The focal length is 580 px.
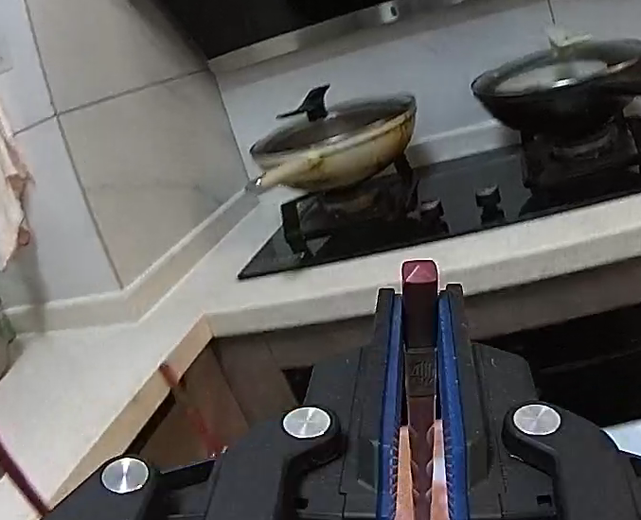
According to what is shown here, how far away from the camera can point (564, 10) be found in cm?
108.2

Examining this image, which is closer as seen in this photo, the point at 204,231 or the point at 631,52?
the point at 631,52

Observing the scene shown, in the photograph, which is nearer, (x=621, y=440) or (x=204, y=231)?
(x=621, y=440)

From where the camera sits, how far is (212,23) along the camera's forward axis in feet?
3.90

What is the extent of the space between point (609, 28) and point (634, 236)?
0.65 metres

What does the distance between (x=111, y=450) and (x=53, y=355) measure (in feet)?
1.10

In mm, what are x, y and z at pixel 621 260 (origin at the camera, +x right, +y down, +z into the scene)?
(390, 10, 698)

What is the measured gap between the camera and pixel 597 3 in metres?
1.05

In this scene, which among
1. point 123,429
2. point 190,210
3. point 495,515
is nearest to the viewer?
point 495,515

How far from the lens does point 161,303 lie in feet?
3.28

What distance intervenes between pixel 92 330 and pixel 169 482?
988 millimetres

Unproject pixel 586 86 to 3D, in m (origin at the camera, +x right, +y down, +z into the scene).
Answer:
(0.393, -0.253, 0.781)

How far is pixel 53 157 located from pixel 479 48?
881 millimetres

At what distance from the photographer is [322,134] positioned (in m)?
0.98

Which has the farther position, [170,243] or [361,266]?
[170,243]

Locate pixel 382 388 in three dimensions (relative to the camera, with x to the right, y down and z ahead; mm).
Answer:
(9, 19, 85)

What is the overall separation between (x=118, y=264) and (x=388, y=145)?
50.1 centimetres

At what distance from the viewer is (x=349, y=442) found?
7.9 centimetres

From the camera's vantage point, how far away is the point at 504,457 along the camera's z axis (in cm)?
7.2

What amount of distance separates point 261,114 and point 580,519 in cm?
137.6

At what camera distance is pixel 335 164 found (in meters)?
0.96

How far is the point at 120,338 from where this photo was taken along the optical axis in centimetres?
90.3

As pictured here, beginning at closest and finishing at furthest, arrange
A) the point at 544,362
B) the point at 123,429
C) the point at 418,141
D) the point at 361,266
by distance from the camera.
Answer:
1. the point at 123,429
2. the point at 544,362
3. the point at 361,266
4. the point at 418,141
